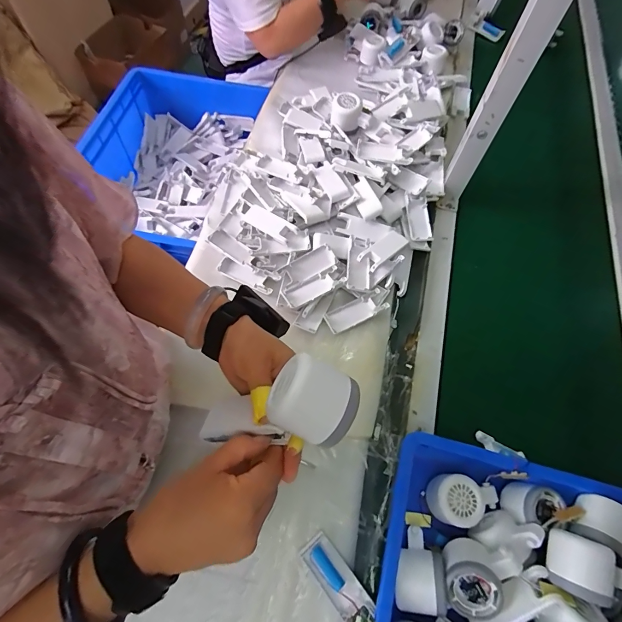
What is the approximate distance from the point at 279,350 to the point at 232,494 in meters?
0.126

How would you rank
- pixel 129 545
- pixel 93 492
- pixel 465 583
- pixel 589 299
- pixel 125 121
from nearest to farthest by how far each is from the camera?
1. pixel 129 545
2. pixel 93 492
3. pixel 465 583
4. pixel 589 299
5. pixel 125 121

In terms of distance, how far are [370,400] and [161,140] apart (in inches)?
35.96

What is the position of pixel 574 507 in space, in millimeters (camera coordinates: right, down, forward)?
(315, 234, 428)

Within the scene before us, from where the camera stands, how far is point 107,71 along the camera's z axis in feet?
5.589

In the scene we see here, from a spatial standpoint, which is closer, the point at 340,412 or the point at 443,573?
the point at 340,412

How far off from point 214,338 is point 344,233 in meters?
0.346

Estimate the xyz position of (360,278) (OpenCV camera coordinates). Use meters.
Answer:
(0.082, -0.054, 0.591)

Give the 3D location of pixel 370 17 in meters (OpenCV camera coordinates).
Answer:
(0.150, -0.741, 0.906)

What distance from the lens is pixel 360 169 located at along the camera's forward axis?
65.2 cm

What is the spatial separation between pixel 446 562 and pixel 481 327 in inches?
19.60

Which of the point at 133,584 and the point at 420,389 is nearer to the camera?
the point at 133,584

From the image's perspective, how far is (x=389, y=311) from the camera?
58.7 cm

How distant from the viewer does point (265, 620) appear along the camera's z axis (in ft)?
1.373

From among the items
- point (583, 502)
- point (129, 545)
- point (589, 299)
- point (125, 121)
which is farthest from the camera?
point (125, 121)

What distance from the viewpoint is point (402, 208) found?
667 millimetres

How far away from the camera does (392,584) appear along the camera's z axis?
0.398m

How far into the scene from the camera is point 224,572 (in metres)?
0.447

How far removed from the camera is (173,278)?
39.2cm

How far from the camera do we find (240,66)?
3.274 feet

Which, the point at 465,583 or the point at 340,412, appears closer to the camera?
the point at 340,412

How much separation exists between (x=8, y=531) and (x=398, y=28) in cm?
115.0

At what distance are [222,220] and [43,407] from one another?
46.9 cm
